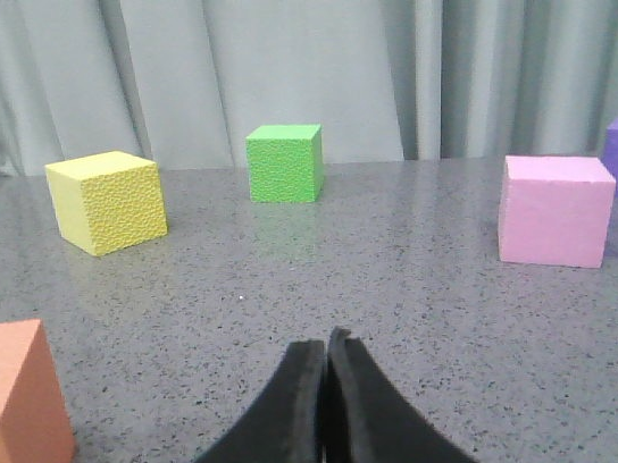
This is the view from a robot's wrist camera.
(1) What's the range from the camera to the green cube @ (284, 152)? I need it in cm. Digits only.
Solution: 49.4
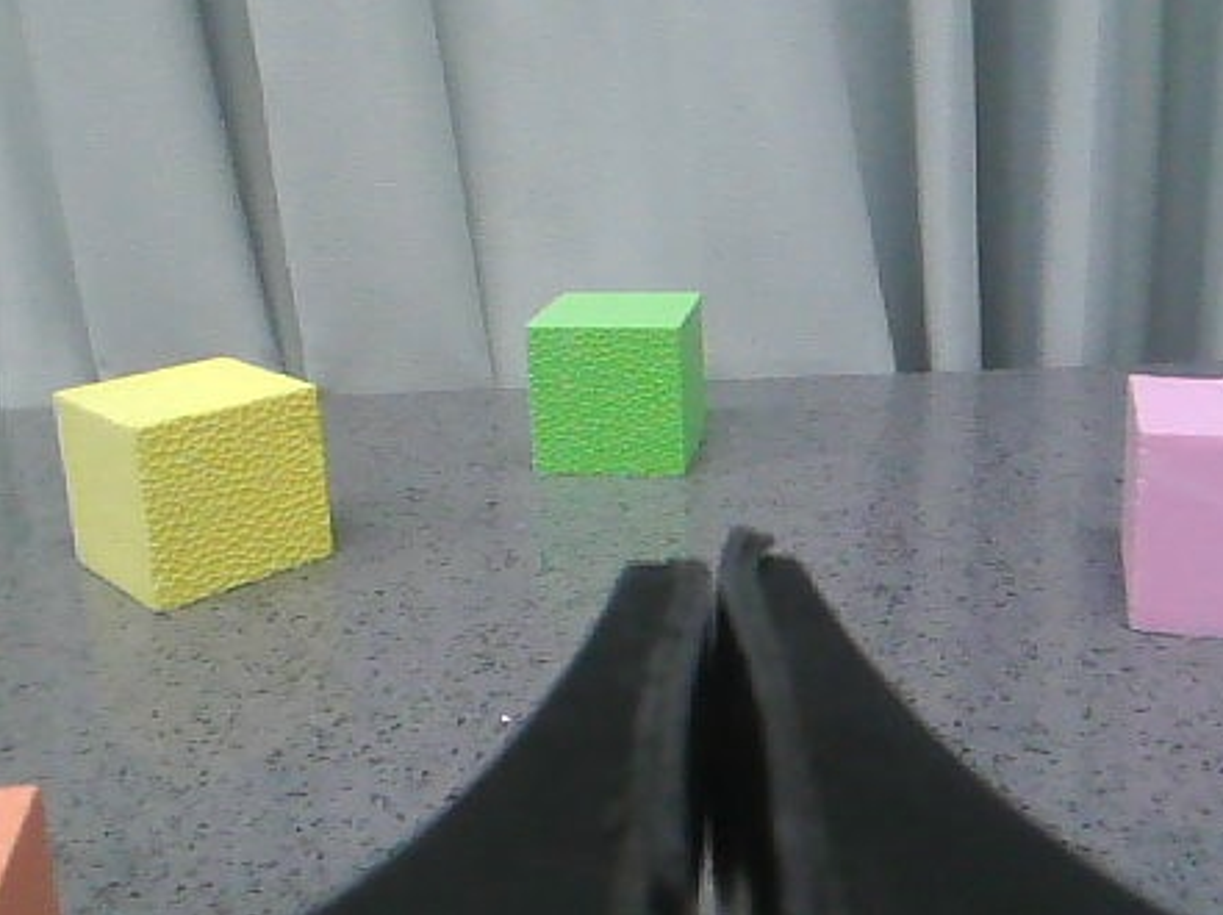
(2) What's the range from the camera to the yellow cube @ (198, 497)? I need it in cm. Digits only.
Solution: 42.1
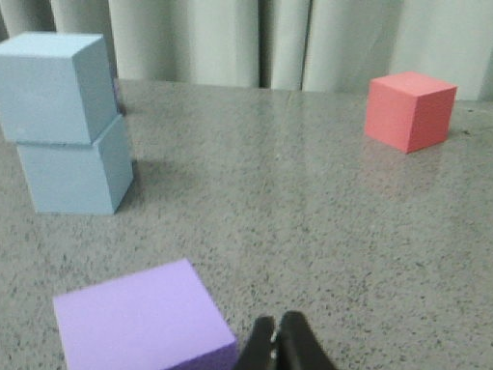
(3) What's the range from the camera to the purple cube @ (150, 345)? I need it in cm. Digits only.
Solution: 18.7
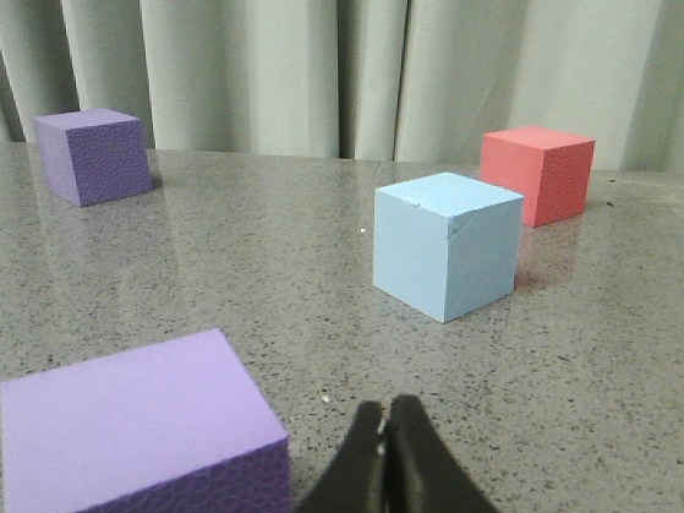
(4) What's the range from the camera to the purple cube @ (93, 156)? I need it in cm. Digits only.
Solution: 46.5
